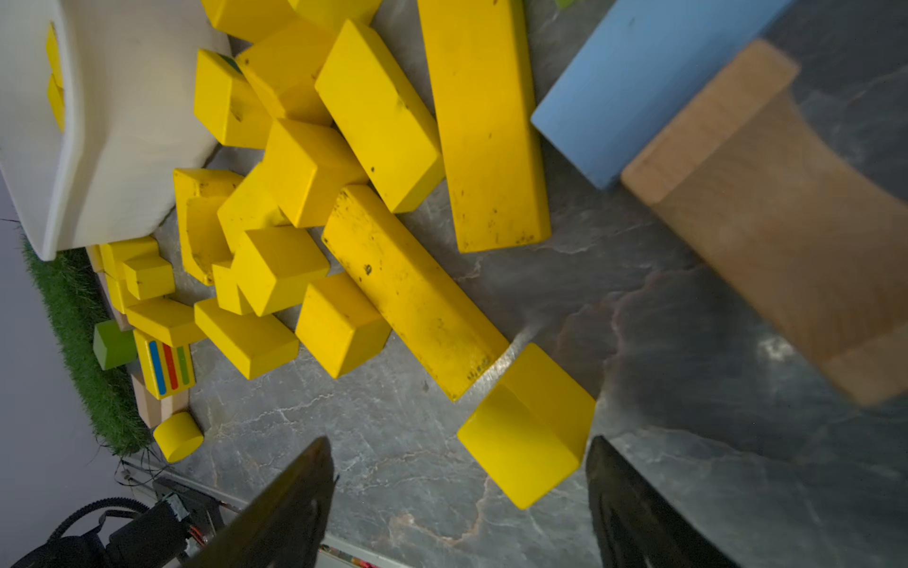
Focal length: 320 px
Question: Should the gripper go up or down in the onboard camera view so it's aimed squarely at the blue block at (x=660, y=46)? Answer in JSON.
Answer: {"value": "up"}

Question: teleop check: sideways distance from claw to the long yellow bar at (x=474, y=32)? (in centimetres) Answer in JSON. Positive means right.
Answer: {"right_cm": 0.4}

Question: What lateral offset separates the small yellow block at (x=386, y=123) from the gripper's fingertips? (in centimetres) Answer in JSON. Use signs: + is right.
Answer: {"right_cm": -2.6}

Question: Which side would I find the blue block at (x=660, y=46) on relative to my fingers, left or right? Answer in JSON.
Answer: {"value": "right"}

Question: How much approach distance remains between the fingertips and the long yellow bar at (x=474, y=32)? (in centimetres) Answer in JSON.
Answer: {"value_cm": 5.0}

